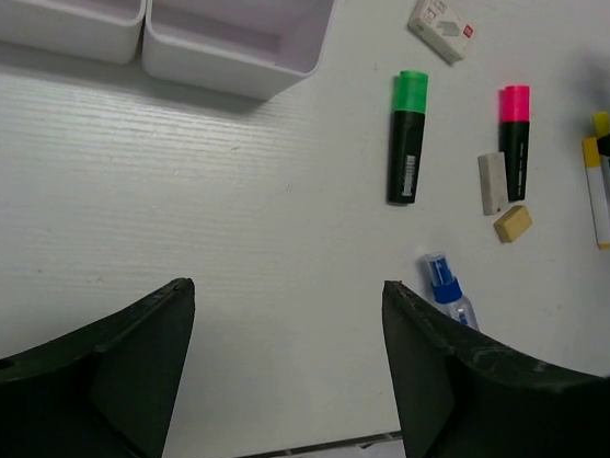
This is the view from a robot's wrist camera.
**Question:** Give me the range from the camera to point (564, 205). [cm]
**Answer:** 45

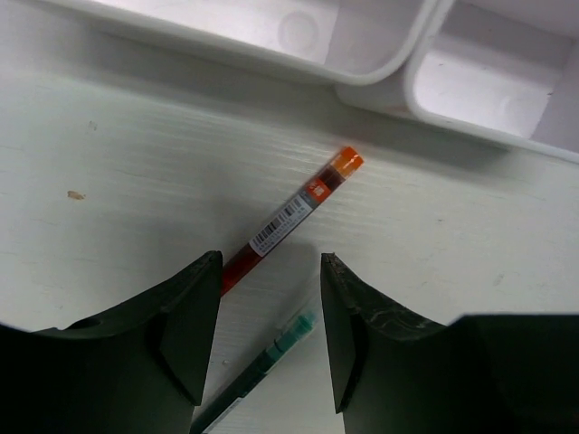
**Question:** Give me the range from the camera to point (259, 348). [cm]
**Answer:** 18

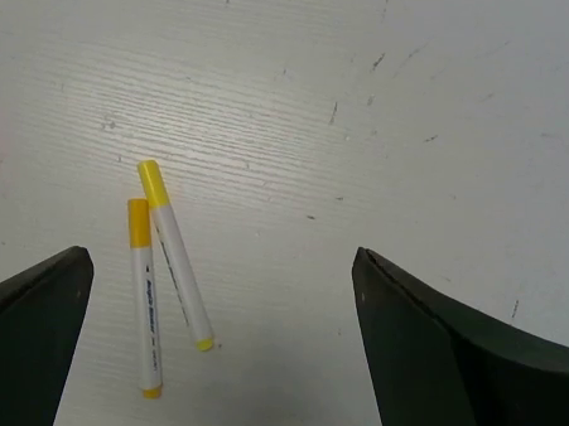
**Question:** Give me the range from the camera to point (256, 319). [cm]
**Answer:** 31

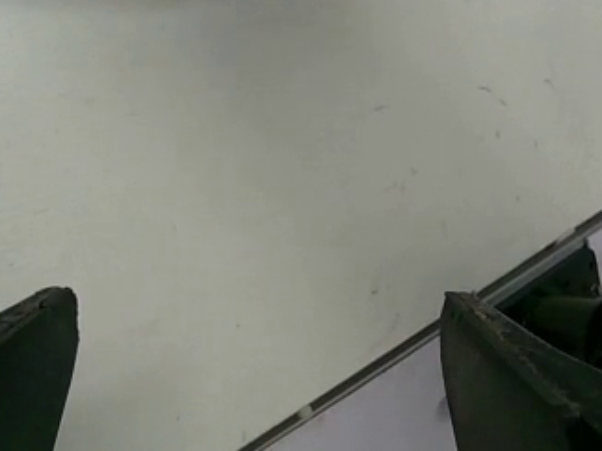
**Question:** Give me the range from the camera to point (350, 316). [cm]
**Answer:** 47

